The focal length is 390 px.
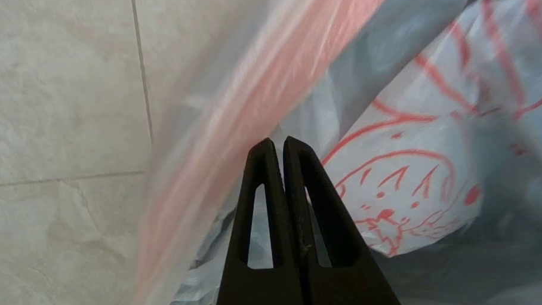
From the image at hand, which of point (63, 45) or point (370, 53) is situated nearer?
point (370, 53)

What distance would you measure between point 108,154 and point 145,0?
0.165 meters

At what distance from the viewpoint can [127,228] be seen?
0.440 meters

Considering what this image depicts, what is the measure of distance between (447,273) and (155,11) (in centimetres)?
34.4

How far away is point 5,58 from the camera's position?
0.378m

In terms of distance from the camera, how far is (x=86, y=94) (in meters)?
0.398

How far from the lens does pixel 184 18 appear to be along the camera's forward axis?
0.395m

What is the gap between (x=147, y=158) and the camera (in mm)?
423

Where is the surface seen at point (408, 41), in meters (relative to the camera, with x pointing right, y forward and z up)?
(0.055, 0.163, 0.045)

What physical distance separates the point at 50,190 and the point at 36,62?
13.7cm

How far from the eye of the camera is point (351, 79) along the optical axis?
0.565 ft

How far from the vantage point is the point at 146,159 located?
42.4 centimetres

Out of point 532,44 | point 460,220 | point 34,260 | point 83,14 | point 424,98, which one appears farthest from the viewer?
point 34,260

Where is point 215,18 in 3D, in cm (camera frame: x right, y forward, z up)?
(-5.8, 39.9, 13.7)

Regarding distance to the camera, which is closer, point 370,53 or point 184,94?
point 370,53

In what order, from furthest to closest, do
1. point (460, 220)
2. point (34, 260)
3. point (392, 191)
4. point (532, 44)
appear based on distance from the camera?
1. point (34, 260)
2. point (460, 220)
3. point (392, 191)
4. point (532, 44)

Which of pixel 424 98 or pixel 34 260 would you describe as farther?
pixel 34 260

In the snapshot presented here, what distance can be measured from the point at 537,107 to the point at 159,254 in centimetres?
16.3

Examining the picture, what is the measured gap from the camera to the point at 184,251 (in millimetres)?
144

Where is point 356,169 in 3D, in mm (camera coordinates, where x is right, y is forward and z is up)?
(40, 188, -8)

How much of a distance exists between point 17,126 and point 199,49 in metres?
0.209

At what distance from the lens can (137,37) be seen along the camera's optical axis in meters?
0.393

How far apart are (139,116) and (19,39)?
13.6cm
